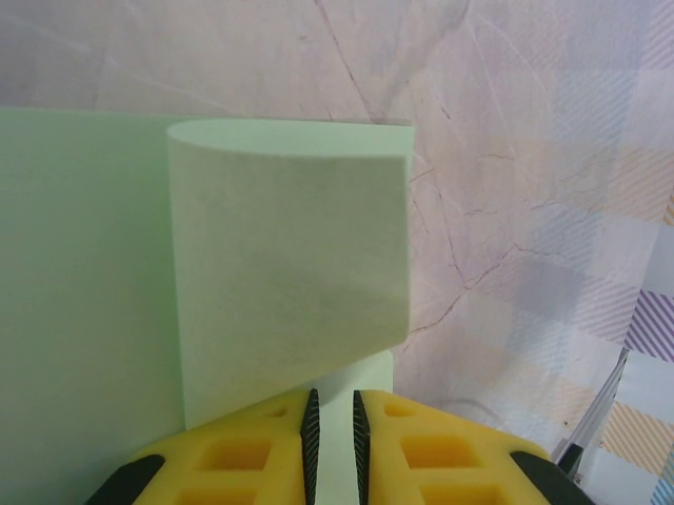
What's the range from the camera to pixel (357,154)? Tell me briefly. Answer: The estimated depth of pixel (357,154) from the camera is 3.2 inches.
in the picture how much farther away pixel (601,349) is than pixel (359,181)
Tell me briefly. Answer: The distance from the camera to pixel (601,349) exceeds that to pixel (359,181) by 12.0 inches.
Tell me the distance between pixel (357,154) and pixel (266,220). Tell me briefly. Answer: The distance separating pixel (357,154) and pixel (266,220) is roughly 1.0 inches.
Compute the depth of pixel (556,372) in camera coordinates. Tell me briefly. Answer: The distance from the camera to pixel (556,372) is 10.7 inches.
